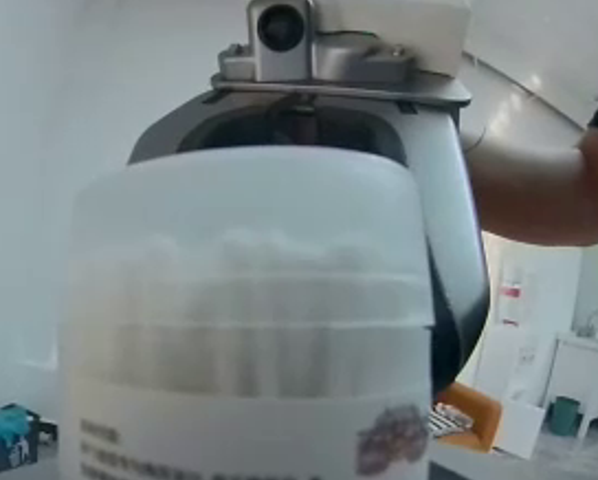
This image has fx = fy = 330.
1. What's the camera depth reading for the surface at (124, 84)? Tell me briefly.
1.53 m.
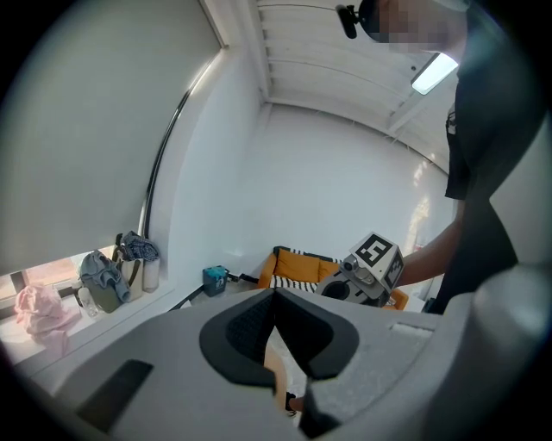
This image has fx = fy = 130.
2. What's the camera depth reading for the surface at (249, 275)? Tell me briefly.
1.83 m.
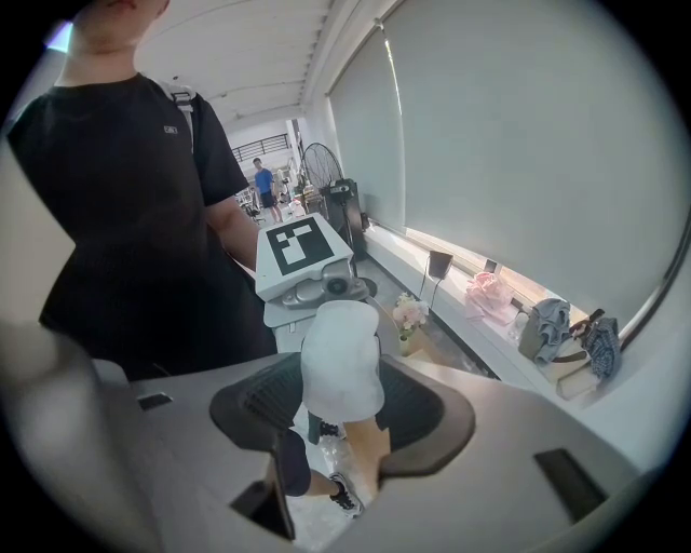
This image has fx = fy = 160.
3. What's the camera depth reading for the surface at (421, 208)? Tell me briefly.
1.24 m.
